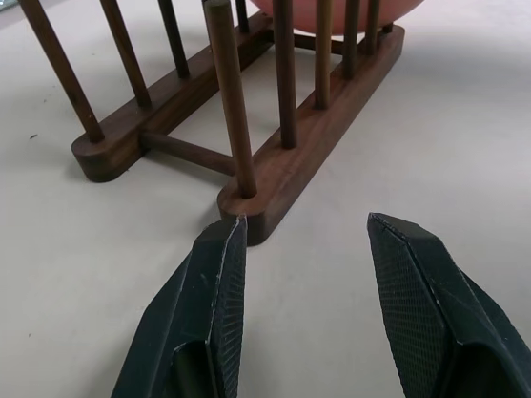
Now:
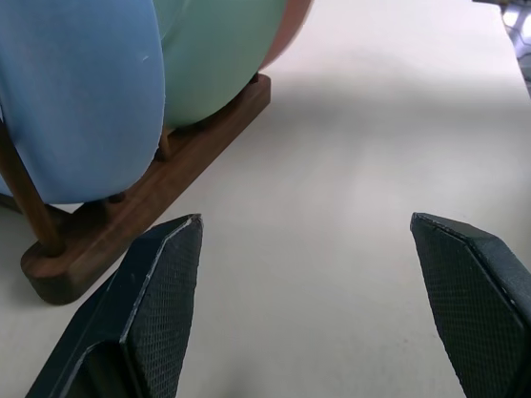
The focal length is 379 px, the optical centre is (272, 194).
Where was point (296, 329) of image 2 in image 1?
hidden
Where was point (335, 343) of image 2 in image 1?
[494, 293]
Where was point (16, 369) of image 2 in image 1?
hidden
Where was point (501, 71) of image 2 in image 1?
out of view
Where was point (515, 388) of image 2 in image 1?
on the gripper
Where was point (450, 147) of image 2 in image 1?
out of view
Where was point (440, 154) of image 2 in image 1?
out of view
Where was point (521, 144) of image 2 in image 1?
out of view
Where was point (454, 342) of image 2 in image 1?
on the gripper
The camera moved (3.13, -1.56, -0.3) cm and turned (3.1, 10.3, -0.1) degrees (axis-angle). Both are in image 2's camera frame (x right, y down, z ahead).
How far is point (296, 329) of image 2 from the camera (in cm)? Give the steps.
Same point in image 1: hidden, so can't triangulate
Depth by eye ≈ 15.7 cm
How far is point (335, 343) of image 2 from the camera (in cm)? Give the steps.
Same point in image 1: (494, 293)
Lens distortion: small
Corrected for the turn = (494, 293) rotated by (-3.1, -10.3, 0.1) degrees = (413, 306)
Parallax in x = 413 − 335 = 78 px
Pixels from centre = 413 − 272 = 141 px
Depth = (focal length × move right − pixels from centre × move ahead) / parallax = (379 × 3.13 − 141 × (-0.3)) / 78 = (1186.27 − (-42.3)) / 78 = 1228.57 / 78 = 15.8 cm
